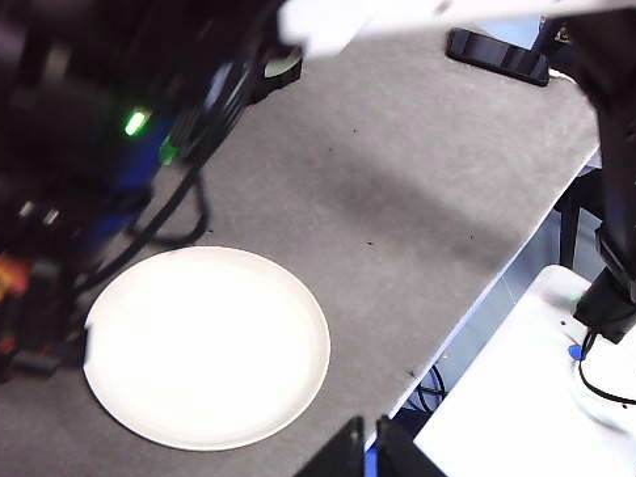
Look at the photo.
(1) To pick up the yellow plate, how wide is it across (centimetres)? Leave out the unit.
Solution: 19.8
